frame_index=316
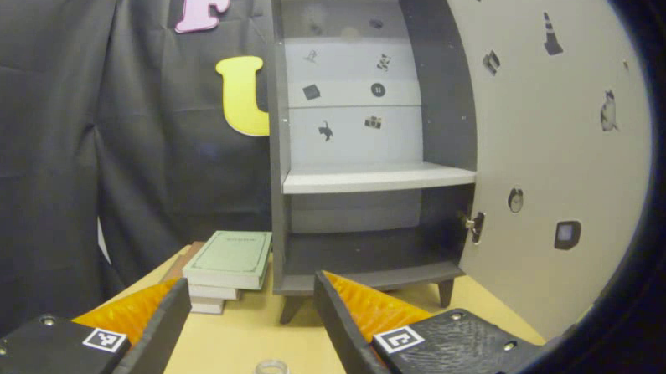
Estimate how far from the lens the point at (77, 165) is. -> Roughly 0.692 metres.
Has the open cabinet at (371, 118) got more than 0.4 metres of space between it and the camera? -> Yes.
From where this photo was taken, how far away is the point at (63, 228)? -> Roughly 0.613 metres.
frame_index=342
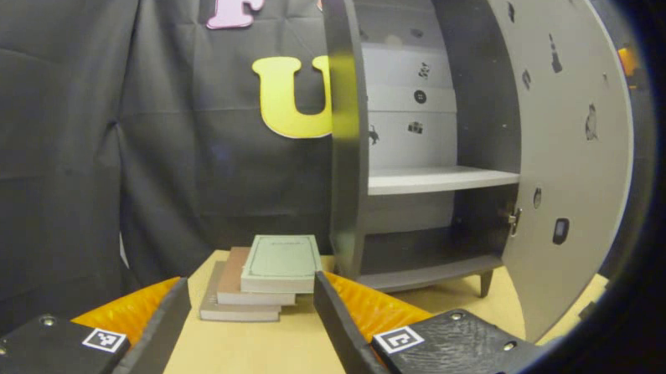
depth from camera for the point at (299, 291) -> Roughly 0.572 metres.
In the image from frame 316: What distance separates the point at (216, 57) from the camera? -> Roughly 0.851 metres.
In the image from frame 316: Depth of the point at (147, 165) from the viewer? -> Roughly 0.868 metres.
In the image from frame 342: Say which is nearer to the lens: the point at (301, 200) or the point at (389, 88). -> The point at (389, 88).
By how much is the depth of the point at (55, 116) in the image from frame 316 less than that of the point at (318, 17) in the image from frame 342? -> 0.353 metres.
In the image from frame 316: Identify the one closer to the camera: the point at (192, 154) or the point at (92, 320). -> The point at (92, 320).
